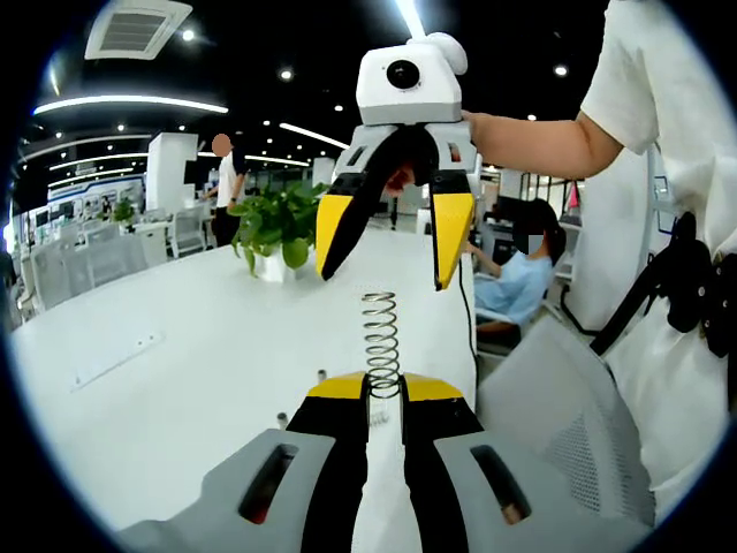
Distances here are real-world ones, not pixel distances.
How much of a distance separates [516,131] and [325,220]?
0.24 metres

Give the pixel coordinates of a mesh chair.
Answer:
(575, 403)

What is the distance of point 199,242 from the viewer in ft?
8.26

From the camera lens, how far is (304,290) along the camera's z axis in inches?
25.82

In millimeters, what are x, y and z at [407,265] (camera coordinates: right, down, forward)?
(115, -16, 966)

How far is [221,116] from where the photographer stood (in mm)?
3618

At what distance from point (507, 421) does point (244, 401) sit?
1.158 feet

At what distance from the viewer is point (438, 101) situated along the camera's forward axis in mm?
133

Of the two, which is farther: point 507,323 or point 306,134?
point 306,134

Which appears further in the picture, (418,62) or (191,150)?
(191,150)

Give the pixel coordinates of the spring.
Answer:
(380,335)

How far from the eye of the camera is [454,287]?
0.77m

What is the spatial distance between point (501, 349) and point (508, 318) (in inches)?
8.51

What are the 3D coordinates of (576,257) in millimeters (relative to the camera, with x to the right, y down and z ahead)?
(1967, -120, 1831)

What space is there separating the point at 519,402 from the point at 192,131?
259.36 inches

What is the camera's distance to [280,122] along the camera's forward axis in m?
4.47

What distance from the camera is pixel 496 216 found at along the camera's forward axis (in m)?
3.22

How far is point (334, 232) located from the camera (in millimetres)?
129

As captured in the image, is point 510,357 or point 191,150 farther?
point 191,150
